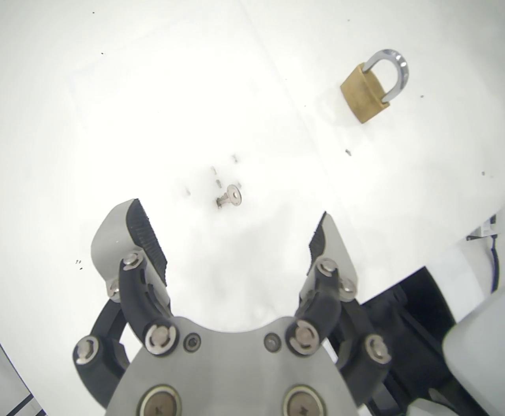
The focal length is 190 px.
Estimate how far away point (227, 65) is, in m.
0.19
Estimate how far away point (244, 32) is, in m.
0.19
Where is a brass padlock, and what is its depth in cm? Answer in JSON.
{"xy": [363, 93], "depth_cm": 16.2}
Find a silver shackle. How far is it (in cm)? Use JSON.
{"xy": [391, 55], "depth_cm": 12.5}
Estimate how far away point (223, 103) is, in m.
0.19
